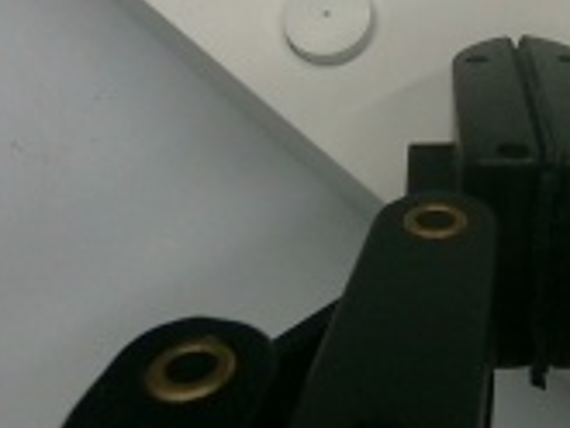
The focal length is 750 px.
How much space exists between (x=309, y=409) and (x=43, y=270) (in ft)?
0.375

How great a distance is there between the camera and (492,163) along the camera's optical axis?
0.255ft

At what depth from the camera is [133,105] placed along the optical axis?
165 millimetres

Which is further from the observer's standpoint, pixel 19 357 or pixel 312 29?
pixel 19 357

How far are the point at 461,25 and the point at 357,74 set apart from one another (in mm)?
19

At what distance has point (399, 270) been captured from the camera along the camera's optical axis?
6.9cm

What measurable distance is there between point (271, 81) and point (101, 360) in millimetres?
64

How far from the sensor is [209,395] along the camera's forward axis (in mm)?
64

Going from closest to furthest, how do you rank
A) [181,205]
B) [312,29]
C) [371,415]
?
[371,415]
[312,29]
[181,205]

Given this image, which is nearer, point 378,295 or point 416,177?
point 378,295

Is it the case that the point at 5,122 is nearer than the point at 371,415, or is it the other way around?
the point at 371,415

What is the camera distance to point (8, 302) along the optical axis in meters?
0.161

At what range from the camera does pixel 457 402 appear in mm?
55

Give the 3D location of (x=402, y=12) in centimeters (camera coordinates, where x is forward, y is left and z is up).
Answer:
(12.0, -1.9, 3.3)

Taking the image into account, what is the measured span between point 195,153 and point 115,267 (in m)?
0.026

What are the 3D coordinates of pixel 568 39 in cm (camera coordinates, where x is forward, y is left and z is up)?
(11.1, -4.4, 2.7)

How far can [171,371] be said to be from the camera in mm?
68

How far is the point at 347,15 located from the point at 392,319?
0.071 metres

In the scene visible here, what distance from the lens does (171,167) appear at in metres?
0.159

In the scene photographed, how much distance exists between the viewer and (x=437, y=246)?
7.2 cm

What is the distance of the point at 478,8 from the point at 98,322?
92 millimetres

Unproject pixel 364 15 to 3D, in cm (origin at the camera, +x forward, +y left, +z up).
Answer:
(12.0, -1.3, 3.2)

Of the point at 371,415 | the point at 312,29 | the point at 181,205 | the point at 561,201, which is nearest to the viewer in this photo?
the point at 371,415
